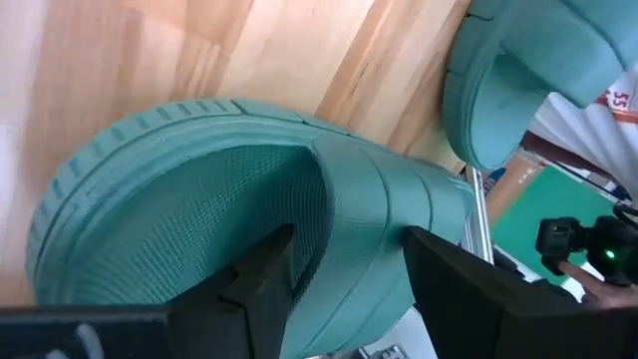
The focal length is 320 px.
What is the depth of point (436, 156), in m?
0.239
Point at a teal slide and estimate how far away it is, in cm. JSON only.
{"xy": [539, 46], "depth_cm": 13.7}
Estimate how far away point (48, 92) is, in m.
0.079
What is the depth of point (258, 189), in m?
0.104
